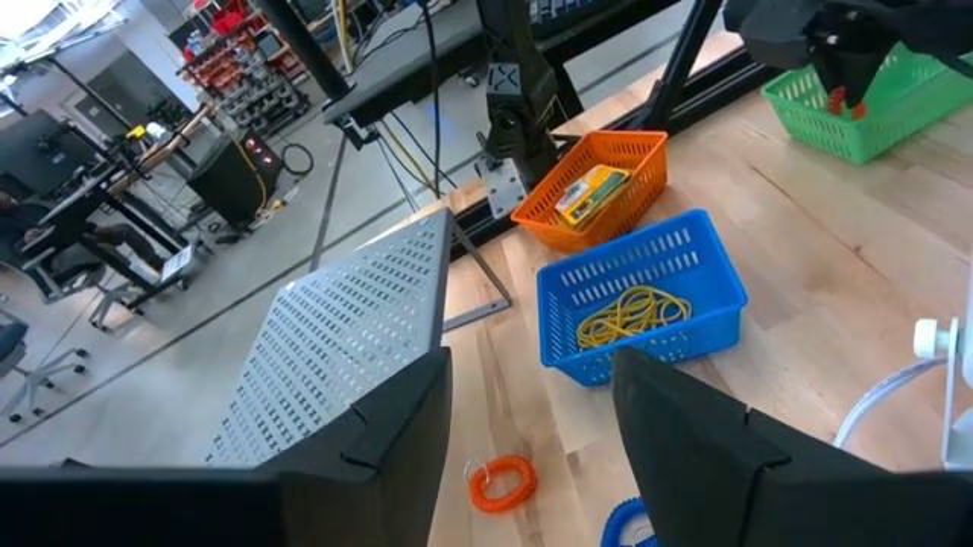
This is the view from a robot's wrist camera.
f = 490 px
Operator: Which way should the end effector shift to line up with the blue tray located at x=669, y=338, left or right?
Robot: Confirmed: right.
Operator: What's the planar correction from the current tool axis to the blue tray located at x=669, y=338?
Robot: Shift 0.12 m right and 0.11 m down.
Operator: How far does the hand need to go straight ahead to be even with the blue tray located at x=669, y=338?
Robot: About 0.22 m, forward only.
